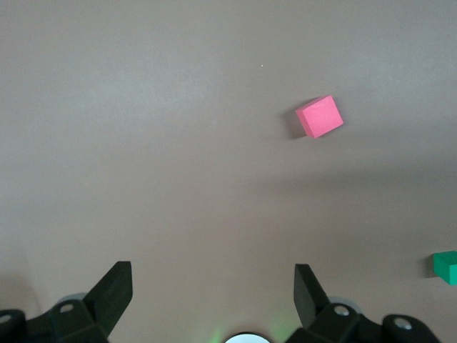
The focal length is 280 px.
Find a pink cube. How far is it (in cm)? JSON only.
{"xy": [319, 117], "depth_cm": 51.3}
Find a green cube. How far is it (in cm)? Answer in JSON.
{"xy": [445, 261], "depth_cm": 60.7}
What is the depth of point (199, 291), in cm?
67.0
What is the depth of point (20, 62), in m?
0.562
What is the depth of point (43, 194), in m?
0.625
